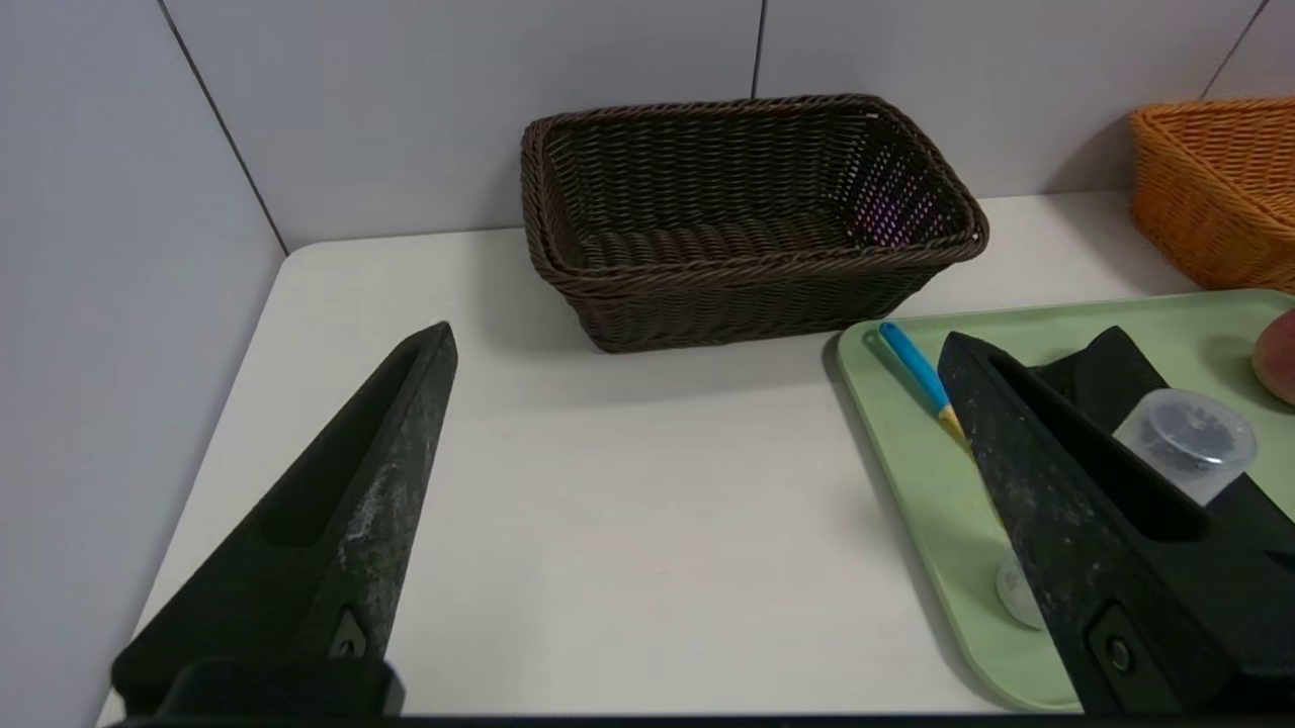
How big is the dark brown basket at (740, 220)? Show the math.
Physical size ≈ 29.4 cm
Opposite edges: (527, 238), (972, 198)
Size in the image = √((972 − 527)² + (238 − 198)²) = 447 px
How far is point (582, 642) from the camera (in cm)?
33.8
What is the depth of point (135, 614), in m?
0.350
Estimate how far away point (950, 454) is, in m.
0.414
